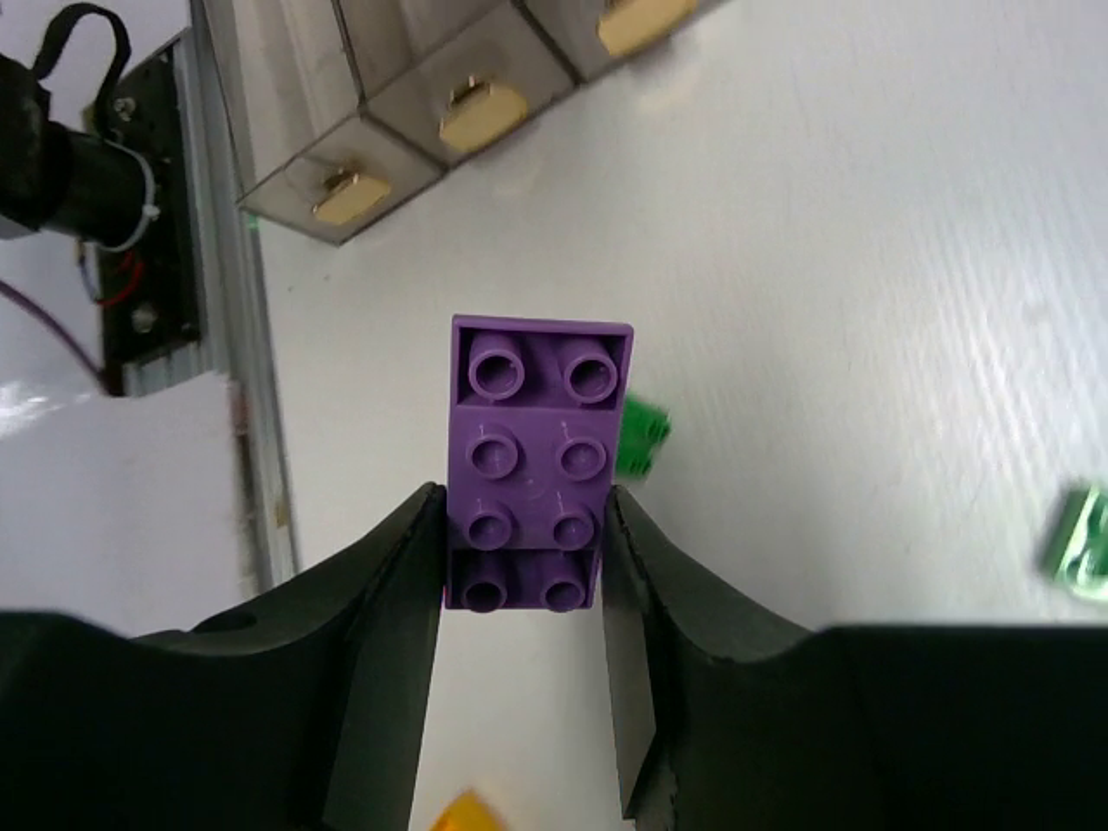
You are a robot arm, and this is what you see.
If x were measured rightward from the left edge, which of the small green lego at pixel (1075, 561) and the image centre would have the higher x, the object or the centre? the object
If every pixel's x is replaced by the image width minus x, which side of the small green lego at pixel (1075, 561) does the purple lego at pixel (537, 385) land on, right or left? right
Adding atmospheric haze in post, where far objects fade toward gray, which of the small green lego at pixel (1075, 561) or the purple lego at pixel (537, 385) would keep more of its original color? the purple lego
